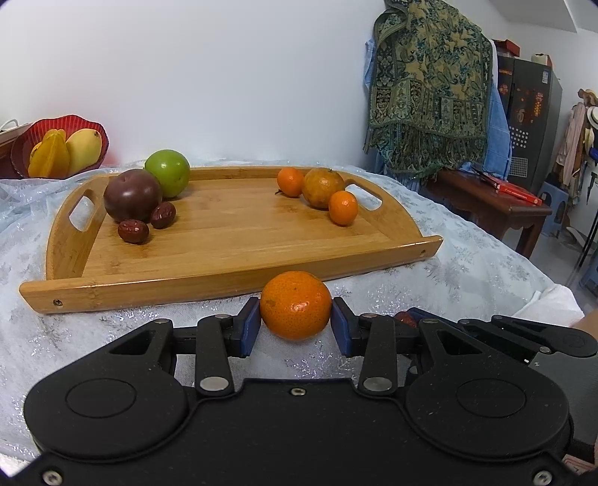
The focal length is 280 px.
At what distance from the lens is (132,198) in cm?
23.1

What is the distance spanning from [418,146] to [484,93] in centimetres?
47.8

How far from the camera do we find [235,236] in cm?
25.6

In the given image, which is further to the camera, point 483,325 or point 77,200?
point 77,200

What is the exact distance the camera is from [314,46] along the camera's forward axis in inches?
24.66

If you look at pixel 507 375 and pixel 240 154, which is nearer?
pixel 507 375

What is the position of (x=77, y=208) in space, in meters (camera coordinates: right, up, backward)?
(-0.251, 0.030, -0.244)

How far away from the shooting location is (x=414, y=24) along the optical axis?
60.0 cm

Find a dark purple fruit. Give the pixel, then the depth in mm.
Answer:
(132, 194), 231 mm

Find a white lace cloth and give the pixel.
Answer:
(467, 262)

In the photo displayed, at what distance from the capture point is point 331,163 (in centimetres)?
81.6

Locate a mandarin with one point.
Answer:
(295, 305)

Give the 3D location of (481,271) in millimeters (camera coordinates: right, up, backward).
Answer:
(224, -44, -284)

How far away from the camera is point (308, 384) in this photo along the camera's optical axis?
0.062 meters

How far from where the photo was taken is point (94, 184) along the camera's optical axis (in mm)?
266

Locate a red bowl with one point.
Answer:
(19, 150)

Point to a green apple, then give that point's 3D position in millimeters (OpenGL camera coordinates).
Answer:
(167,178), at (-146, 64, -286)

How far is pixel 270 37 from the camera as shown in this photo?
1.879 feet

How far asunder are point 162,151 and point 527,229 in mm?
1081

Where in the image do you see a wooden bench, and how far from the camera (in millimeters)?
[486,204], 589 millimeters

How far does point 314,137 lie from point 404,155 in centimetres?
26.0

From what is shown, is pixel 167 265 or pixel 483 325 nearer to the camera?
pixel 483 325

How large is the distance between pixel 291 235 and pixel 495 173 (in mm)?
1017
